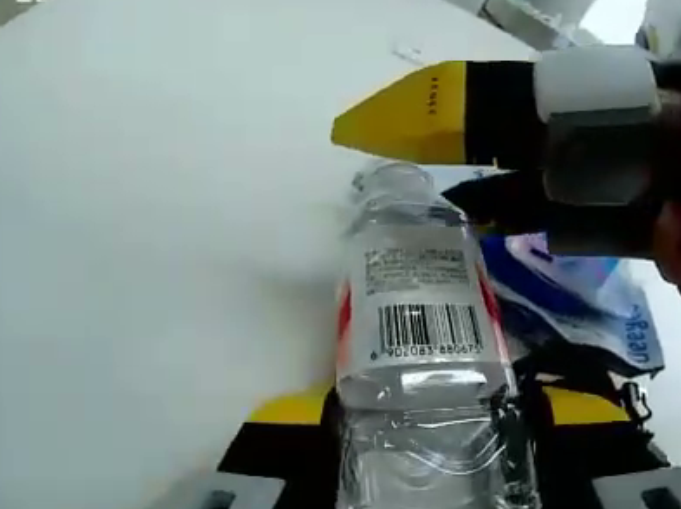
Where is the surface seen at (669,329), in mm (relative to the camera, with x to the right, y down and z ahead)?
(289, 75, 226)

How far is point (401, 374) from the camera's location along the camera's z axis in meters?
0.092

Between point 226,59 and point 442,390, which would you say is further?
point 226,59

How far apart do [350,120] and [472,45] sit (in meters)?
0.553

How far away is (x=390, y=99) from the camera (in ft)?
0.338

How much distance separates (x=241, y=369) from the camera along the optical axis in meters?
0.130

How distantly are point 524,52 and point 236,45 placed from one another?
2.343ft

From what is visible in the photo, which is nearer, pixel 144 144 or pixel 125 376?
pixel 125 376

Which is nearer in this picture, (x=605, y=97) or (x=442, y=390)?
(x=605, y=97)

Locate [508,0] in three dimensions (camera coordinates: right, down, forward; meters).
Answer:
(1.331, -2.227, 2.378)

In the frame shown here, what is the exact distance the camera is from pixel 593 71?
0.068 m

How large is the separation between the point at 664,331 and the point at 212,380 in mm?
339

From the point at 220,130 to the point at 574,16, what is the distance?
16.032ft

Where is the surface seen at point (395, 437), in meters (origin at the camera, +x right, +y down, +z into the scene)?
(0.013, 0.049, 0.089)

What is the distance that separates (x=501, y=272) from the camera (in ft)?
0.614

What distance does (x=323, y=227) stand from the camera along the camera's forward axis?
18.2cm

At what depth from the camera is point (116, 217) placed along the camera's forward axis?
149mm

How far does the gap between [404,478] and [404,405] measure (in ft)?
0.067

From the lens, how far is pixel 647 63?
0.060 metres

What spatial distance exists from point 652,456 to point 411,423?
0.207 ft

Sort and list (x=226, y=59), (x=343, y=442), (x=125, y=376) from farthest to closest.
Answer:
(x=226, y=59) → (x=125, y=376) → (x=343, y=442)

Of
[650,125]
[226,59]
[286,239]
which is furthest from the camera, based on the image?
[226,59]

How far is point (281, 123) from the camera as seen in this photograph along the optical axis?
0.734 ft
